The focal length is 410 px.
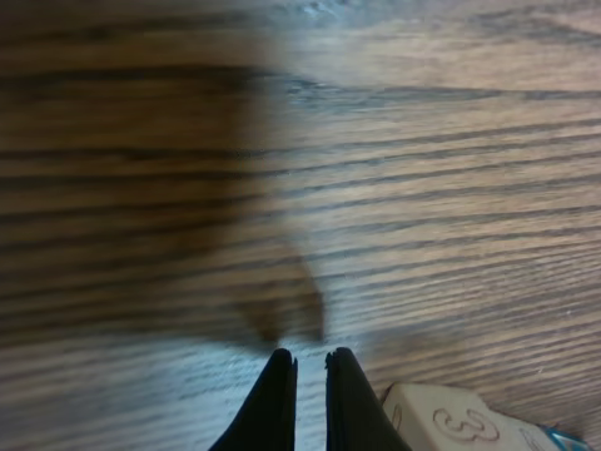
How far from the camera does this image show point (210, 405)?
0.104 m

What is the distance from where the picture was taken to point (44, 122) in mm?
71

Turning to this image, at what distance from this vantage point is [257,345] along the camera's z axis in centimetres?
10.0

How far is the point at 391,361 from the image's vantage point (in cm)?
11.2

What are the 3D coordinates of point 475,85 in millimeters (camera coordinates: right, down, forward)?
(38, -30, 87)

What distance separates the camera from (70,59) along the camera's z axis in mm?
69

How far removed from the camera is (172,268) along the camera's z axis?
0.087m

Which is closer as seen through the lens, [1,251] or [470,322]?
[1,251]

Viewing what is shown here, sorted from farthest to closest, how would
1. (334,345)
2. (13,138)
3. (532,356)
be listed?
(532,356) → (334,345) → (13,138)

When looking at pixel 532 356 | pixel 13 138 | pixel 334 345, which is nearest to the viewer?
pixel 13 138

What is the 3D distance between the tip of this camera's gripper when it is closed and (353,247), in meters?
0.031

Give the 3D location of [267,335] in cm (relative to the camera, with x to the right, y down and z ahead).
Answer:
(-0.8, 2.7, 9.9)

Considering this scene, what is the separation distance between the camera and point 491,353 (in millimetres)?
121

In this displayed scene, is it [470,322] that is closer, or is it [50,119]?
[50,119]

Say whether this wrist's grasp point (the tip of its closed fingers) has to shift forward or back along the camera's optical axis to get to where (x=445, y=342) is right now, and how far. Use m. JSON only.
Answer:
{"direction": "forward", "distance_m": 0.019}

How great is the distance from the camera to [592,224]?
0.110 meters

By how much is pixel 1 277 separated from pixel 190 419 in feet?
0.182

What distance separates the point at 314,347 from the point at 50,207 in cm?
6.7

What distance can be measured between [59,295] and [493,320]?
0.111 m

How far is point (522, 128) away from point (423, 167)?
0.026 metres

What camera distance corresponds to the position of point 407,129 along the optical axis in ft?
0.287

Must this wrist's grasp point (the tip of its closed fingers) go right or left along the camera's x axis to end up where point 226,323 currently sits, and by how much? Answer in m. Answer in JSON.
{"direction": "left", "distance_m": 0.018}

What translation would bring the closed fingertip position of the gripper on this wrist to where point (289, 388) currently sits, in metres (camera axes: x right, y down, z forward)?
(-0.002, -0.003, -0.018)

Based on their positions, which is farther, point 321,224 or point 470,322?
point 470,322

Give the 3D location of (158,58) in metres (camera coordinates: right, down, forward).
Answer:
(-0.025, -0.029, 0.072)

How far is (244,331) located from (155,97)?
56 mm
